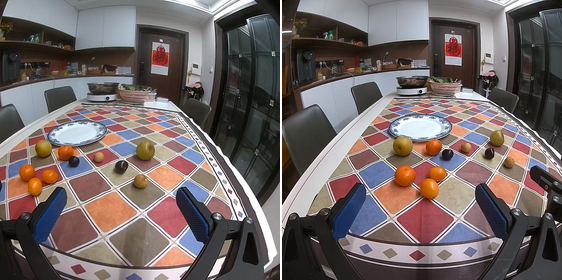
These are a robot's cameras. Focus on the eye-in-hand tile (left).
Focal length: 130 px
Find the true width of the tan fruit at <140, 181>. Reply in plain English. Looks like 3 cm.
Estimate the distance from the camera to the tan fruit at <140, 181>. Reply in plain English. Its depth is about 25 cm.
